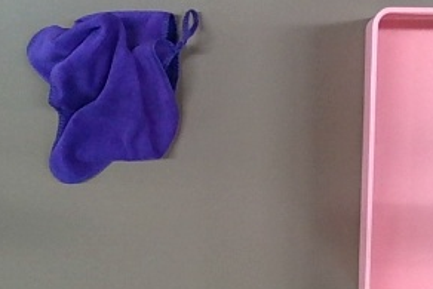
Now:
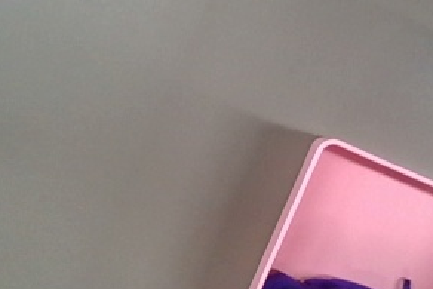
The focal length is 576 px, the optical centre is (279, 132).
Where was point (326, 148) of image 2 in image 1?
[382, 22]
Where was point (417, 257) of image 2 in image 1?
out of view
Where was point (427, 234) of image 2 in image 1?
out of view
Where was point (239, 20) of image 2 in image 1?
out of view
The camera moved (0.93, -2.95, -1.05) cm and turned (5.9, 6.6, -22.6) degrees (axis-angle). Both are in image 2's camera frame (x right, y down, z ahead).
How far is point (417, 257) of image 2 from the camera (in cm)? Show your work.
In image 1: out of view, so can't triangulate
Depth by eye: about 61.4 cm
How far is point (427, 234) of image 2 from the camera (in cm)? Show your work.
In image 1: out of view, so can't triangulate
Depth by eye: about 61.1 cm
